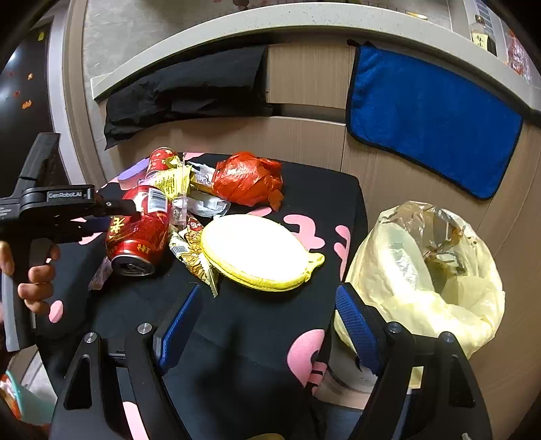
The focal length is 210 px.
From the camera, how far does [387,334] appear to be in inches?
2.66

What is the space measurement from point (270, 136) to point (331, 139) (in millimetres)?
127

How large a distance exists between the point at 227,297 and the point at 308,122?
334mm

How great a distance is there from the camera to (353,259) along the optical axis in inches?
10.11

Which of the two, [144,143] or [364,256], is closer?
[364,256]

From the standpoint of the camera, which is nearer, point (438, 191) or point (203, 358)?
point (203, 358)

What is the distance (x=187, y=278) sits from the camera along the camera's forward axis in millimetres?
208

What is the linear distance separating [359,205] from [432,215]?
132 millimetres

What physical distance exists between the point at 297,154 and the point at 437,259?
1.057 ft

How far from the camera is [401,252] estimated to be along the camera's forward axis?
186 millimetres

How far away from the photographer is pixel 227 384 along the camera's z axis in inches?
4.99

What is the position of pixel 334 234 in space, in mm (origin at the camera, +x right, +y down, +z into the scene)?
(79, 6, 246)

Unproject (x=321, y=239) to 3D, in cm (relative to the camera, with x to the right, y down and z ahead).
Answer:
(6.2, 1.1, 24.1)

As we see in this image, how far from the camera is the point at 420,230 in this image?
0.679 feet

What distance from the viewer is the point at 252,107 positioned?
1.202ft

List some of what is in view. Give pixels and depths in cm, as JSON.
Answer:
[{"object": "crumpled red wrapper", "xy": [246, 182], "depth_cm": 26.3}, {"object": "yellow plastic bag", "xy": [422, 270], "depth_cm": 17.4}, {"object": "blue towel", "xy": [429, 114], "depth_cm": 23.5}, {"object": "round yellow pouch", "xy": [256, 250], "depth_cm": 20.1}]

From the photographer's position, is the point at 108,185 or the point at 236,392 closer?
the point at 236,392

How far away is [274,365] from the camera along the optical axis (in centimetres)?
13.9
